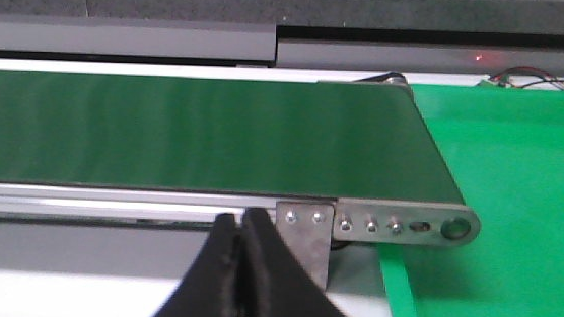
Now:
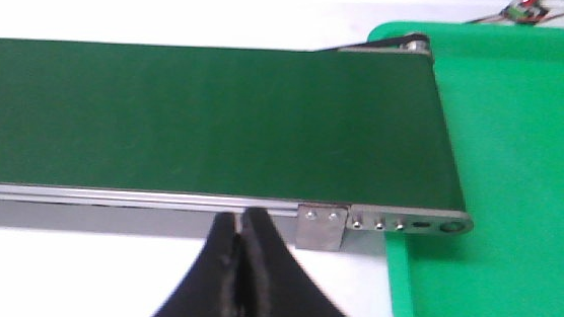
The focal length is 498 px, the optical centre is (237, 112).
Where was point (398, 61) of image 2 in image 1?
[377, 89]
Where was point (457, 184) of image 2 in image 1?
[456, 185]
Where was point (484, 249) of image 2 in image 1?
[498, 283]
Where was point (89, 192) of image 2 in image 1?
[31, 189]
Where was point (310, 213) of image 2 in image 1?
[291, 213]
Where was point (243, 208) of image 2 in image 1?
[212, 208]
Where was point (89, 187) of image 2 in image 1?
[31, 182]
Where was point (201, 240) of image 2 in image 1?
[160, 275]
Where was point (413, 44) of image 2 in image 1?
[390, 79]
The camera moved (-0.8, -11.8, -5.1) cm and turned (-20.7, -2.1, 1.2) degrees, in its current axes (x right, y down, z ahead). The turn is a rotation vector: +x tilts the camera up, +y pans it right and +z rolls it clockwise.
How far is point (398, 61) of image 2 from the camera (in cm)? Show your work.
Same point in image 1: (377, 89)
Lens distortion: small
Corrected for the turn = (377, 89) rotated by (20.7, 2.1, -1.2) degrees = (408, -108)
Disparity in y = -108 - 61 = -169 px
Pixels from centre = -108 - 112 = -220 px
Depth = (focal length · move down - pixels from centre · move ahead) / disparity = (498 · (-11.8) - (-220) · (-5.1)) / (-169) = (-5876.4 - 1122) / (-169) = -6998.4 / (-169) = 41.4 cm
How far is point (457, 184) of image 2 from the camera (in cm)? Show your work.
Same point in image 1: (456, 185)
Lens distortion: small
Corrected for the turn = (456, 185) rotated by (20.7, 2.1, -1.2) degrees = (481, -2)
Disparity in y = -2 - 184 = -186 px
Pixels from centre = -2 - 112 = -114 px
Depth = (focal length · move down - pixels from centre · move ahead) / disparity = (498 · (-11.8) - (-114) · (-5.1)) / (-186) = (-5876.4 - 581.4) / (-186) = -6457.8 / (-186) = 34.7 cm
